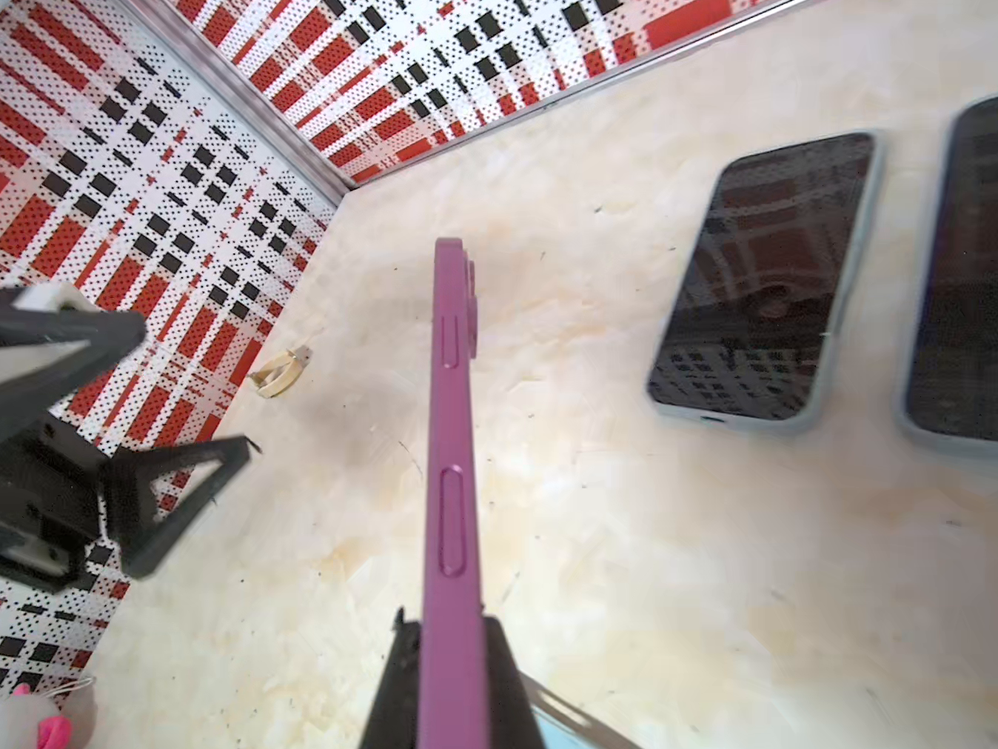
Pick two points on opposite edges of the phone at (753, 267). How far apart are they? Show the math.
Real size ≈ 7.2 cm
Opposite edges: (693, 252), (847, 292)
Apparent size = √((847 − 693)² + (292 − 252)²) = 159 px
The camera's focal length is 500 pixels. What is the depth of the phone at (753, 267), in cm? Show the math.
Distance from the camera = focal length × real size / apparent size = 500 × 7.2 / 159 = 22.6 cm
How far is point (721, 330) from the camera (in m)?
0.240
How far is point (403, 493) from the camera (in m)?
0.347
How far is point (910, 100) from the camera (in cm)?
24.2
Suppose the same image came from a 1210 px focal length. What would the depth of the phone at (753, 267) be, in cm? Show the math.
Distance from the camera = focal length × real size / apparent size = 1210 × 7.2 / 159 = 54.8 cm
